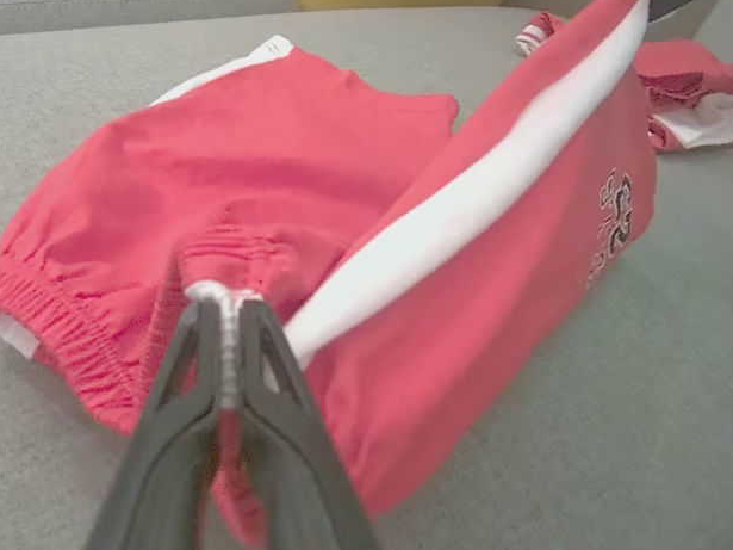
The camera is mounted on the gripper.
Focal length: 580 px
distance camera the waistband at pixel (58, 337)
Give it in meters. Round it. 0.17 meters
In this picture, how far from the camera is the spot at pixel (395, 542) in meters? Round it. 0.21 meters
Length of the straight line joining the waistband at pixel (58, 337) and the spot at pixel (143, 4) in meters? Round it. 0.53 meters
Estimate how far from the lens the spot at pixel (124, 80) is. Give it in meters. Round it. 0.34 meters
Using depth, how far is the spot at pixel (443, 54) from the spot at pixel (73, 264) in meters? Round it. 0.41 meters
How far off is the spot at pixel (143, 4) from whoever took this picture in meters? Round it. 0.58 meters
In this picture, how far from the camera is the spot at pixel (73, 264) in meters? Round it. 0.18 meters
What's the camera's distance to the spot at pixel (414, 63) in meters? Round it. 0.48 meters
